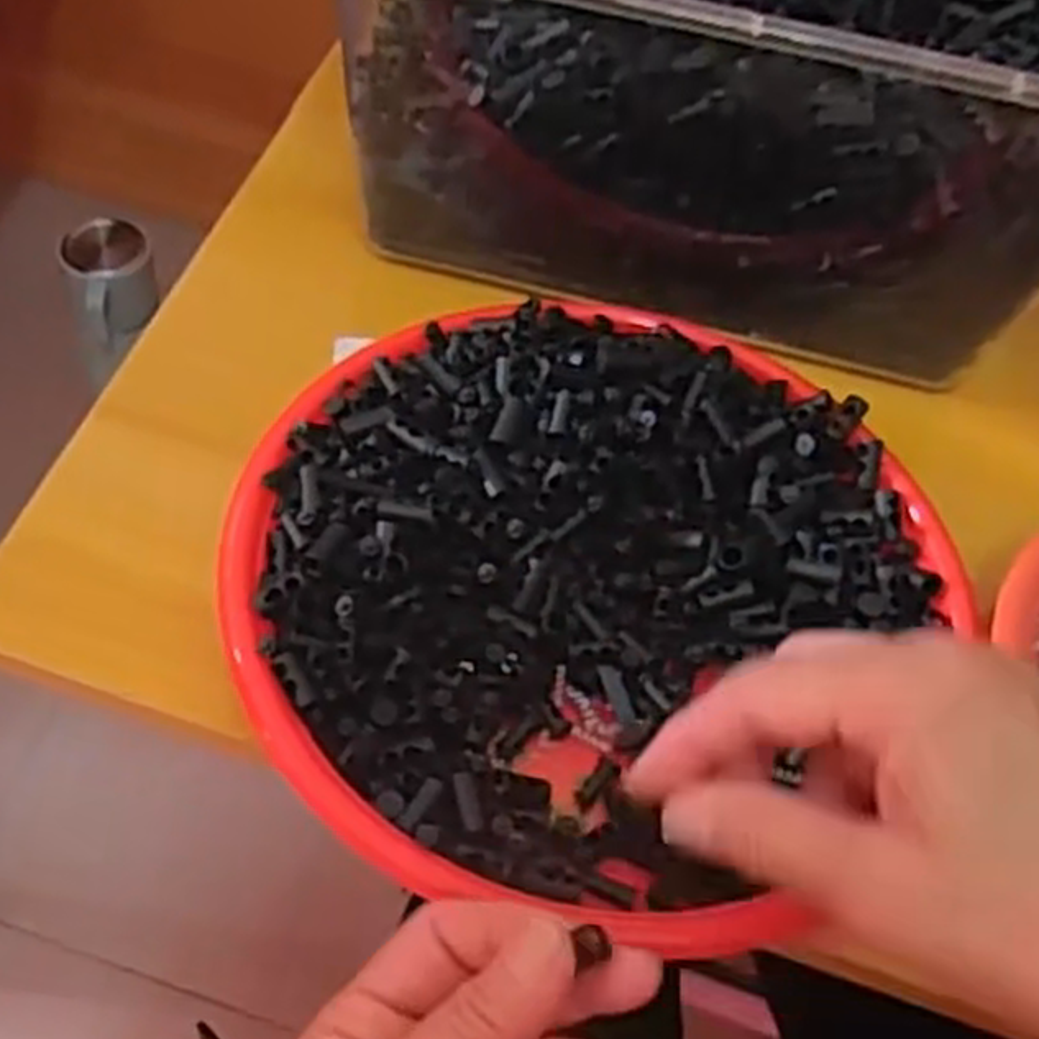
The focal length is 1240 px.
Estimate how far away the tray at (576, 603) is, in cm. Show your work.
Endpoints: (217, 616), (975, 616)
Real span ~ 24.8 cm
Span in the image = 975 - 217 = 758 px
Distance = focal length * real span / span in the image = 1240 * 24.8 / 758 = 40.6 cm
